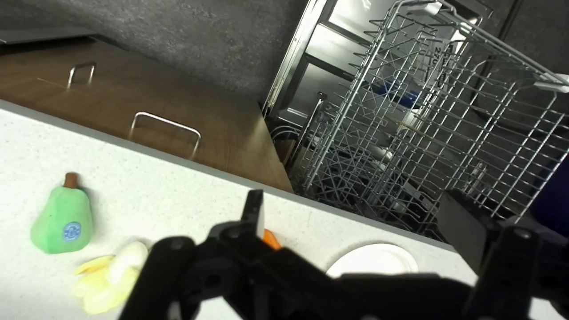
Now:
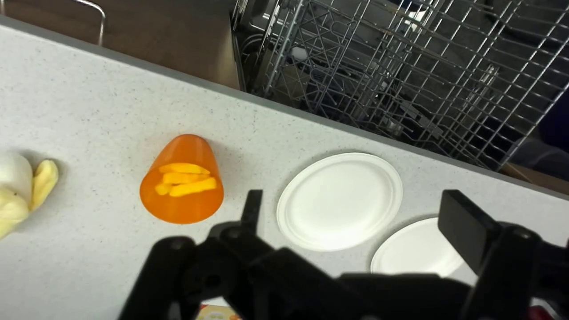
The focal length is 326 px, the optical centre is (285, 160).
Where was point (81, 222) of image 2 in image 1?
hidden
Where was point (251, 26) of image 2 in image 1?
[278, 118]
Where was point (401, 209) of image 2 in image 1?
hidden
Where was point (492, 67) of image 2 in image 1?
[481, 164]
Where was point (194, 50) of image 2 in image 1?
[253, 156]
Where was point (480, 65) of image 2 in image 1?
[471, 162]
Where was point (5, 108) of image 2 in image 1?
[138, 209]
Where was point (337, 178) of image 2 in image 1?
[366, 262]
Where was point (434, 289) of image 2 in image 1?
on the gripper
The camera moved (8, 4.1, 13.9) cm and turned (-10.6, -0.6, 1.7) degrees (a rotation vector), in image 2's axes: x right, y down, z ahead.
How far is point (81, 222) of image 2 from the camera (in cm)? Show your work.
In image 1: hidden, so can't triangulate
Estimated depth ≈ 41.6 cm
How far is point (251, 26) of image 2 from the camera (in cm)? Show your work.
In image 1: (278, 118)
Lens distortion: small
Without the rotation = (278, 118) rotated by (10.6, 0.6, -1.7) degrees = (279, 55)
Parallax in y = 55 - 26 = 29 px
Pixels from centre = 55 - 160 = -105 px
Depth = (focal length · move down - pixels from centre · move ahead) / parallax = (326 · 4.1 - (-105) · 13.9) / 29 = (1336.6 - (-1459.5)) / 29 = 2796.1 / 29 = 96.4 cm
